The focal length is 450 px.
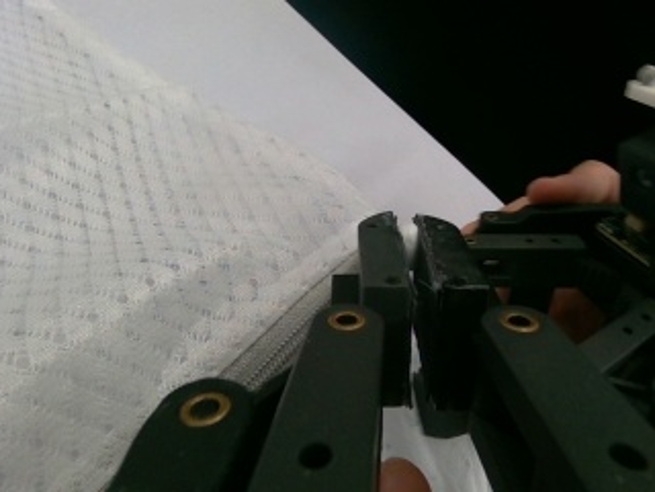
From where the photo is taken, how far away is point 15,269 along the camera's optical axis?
12.7 cm

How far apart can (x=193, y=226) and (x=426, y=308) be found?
0.377 ft

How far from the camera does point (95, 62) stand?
0.198 m

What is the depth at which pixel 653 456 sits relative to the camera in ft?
0.146

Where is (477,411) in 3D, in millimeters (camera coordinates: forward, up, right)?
(76, -29, 26)

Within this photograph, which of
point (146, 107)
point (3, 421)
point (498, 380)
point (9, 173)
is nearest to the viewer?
point (498, 380)

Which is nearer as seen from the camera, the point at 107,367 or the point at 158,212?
the point at 107,367

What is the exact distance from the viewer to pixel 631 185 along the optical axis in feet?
0.482

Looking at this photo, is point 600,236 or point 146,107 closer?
point 600,236

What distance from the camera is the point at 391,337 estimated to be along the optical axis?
80mm

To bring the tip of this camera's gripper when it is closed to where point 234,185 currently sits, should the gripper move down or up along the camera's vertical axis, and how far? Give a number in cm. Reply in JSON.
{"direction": "up", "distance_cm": 2.9}

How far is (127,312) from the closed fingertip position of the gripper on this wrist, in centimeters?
7.4

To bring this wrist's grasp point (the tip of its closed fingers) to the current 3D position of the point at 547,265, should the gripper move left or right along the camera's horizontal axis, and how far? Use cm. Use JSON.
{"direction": "right", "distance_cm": 6.5}

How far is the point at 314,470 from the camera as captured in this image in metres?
0.047

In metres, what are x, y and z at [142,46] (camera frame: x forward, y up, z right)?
(0.223, 0.097, -0.090)

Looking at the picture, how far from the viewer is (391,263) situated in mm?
88

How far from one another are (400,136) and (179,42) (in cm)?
16.3

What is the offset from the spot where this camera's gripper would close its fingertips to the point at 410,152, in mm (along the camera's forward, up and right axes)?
(214, 71, 43)

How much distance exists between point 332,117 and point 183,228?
154 mm

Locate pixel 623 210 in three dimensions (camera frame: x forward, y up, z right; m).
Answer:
(0.168, 0.014, 0.118)

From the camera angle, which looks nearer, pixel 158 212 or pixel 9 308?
pixel 9 308

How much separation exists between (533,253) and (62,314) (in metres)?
0.151

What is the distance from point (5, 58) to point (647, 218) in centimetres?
24.1

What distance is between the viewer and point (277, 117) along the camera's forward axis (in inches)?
9.97

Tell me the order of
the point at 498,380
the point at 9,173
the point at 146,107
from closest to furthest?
the point at 498,380 < the point at 9,173 < the point at 146,107

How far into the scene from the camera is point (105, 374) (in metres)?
0.107
